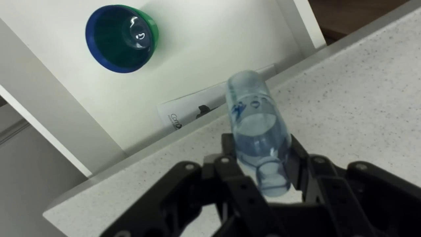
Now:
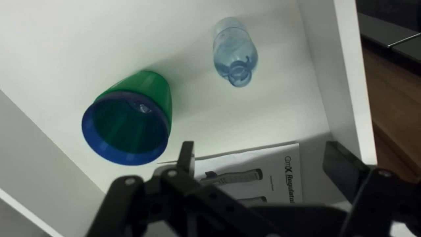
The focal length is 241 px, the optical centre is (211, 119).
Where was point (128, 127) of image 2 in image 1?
[123, 55]
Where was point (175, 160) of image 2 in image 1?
[172, 99]
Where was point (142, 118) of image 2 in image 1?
[135, 51]
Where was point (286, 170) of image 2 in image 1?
hidden
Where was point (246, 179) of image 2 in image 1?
hidden
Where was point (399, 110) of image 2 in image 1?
[354, 12]
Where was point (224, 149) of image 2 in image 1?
[211, 81]
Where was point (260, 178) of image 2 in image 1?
hidden
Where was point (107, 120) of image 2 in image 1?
[105, 45]
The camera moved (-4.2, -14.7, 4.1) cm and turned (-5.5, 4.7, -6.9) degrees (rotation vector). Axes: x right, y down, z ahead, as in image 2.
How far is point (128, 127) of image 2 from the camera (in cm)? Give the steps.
In image 1: (123, 55)
Lens distortion: small
Corrected for the turn = (123, 55) rotated by (5.5, -4.7, 6.9) degrees = (107, 15)
Disparity in y = 15 - 127 = -112 px
Pixels from centre = 15 - 119 = -104 px
Depth = (focal length × move down - pixels from centre × move ahead) / disparity = (241 × (-14.7) - (-104) × 4.1) / (-112) = (-3542.7 - (-426.4)) / (-112) = -3116.3 / (-112) = 27.8 cm
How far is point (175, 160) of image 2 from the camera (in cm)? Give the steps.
In image 1: (172, 99)
Lens distortion: small
Corrected for the turn = (172, 99) rotated by (5.5, -4.7, 6.9) degrees = (155, 69)
Disparity in y = 69 - 160 = -91 px
Pixels from centre = 69 - 119 = -50 px
Depth = (focal length × move down - pixels from centre × move ahead) / disparity = (241 × (-14.7) - (-50) × 4.1) / (-91) = (-3542.7 - (-205)) / (-91) = -3337.7 / (-91) = 36.7 cm
